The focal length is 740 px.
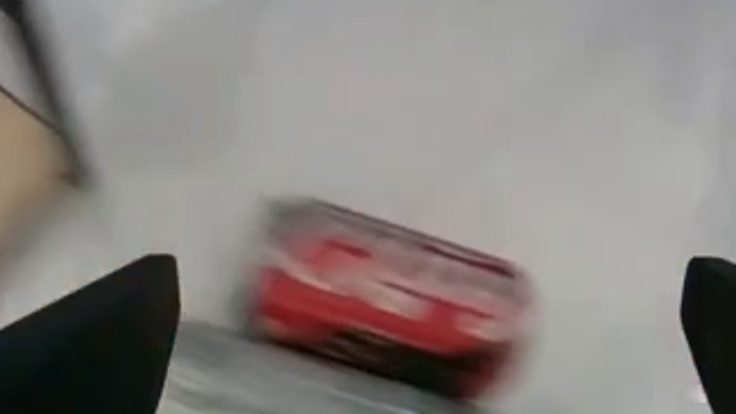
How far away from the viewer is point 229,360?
29.8 centimetres

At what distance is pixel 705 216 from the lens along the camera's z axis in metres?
0.43

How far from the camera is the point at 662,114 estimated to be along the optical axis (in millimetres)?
439

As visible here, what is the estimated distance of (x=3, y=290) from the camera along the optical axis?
1.079 feet

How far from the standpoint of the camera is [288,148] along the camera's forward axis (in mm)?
378

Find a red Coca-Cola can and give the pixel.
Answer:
[386,295]

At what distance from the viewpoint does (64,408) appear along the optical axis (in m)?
0.07

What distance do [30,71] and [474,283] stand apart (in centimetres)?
19.1

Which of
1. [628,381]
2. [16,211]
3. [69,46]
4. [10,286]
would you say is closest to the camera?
[16,211]

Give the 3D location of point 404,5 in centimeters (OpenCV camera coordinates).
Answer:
(2.0, -11.5, 41.4)

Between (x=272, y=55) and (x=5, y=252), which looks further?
(x=272, y=55)

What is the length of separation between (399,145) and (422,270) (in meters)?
0.10

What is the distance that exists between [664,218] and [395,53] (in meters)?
0.18

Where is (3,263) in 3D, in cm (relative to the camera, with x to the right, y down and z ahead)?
(-16.8, 2.6, 33.1)

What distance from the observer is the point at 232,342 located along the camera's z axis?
0.31 m

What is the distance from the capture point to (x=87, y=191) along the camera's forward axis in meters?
0.35

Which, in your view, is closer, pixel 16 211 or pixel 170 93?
pixel 16 211

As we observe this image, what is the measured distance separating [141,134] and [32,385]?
309 mm
